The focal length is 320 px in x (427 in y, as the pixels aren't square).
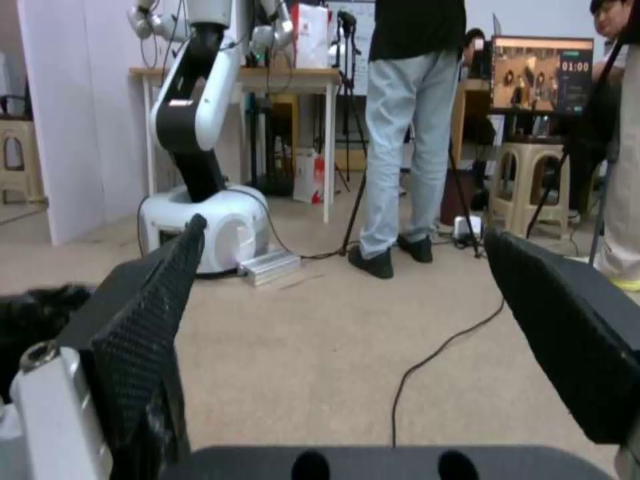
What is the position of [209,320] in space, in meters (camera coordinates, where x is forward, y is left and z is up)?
(1.025, 0.354, -0.189)

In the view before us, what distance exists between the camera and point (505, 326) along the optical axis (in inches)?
39.97

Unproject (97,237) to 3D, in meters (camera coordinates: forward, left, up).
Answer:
(1.714, 1.189, 0.016)

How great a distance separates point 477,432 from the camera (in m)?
0.666

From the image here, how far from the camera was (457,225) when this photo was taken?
1.715 meters

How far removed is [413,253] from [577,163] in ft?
3.829

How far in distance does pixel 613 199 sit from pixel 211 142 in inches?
61.00

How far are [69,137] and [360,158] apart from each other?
2.762 metres

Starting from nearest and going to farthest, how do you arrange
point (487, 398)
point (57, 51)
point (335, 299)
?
point (487, 398)
point (335, 299)
point (57, 51)

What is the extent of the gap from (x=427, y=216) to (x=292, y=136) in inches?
87.36

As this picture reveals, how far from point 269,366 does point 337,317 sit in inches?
11.31

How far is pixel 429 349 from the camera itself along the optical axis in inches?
35.74

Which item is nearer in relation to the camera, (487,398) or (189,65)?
(487,398)

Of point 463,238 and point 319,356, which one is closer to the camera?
point 319,356

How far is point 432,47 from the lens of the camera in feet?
3.914

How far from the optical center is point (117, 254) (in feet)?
4.948

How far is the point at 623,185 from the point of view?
3.977 ft

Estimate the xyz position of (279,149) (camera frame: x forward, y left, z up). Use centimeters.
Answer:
(342.2, 43.6, 72.3)

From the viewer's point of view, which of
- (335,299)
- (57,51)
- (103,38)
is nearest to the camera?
(335,299)

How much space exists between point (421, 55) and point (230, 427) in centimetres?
111.3

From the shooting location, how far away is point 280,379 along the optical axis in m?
0.800

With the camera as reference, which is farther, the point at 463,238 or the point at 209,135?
the point at 463,238

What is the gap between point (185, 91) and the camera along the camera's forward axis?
4.323 ft
